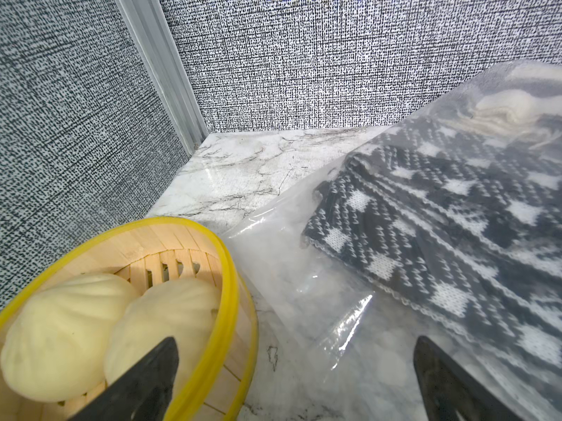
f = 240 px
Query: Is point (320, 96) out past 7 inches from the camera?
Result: yes
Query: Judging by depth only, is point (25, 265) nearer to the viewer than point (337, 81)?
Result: yes
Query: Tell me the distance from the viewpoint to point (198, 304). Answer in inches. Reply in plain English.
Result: Its depth is about 5.8 inches.
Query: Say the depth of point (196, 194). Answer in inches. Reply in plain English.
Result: Point (196, 194) sits about 13.3 inches away.
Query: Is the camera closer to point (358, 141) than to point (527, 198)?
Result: no
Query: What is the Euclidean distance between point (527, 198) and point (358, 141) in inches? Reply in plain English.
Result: Best guess: 9.1 inches.
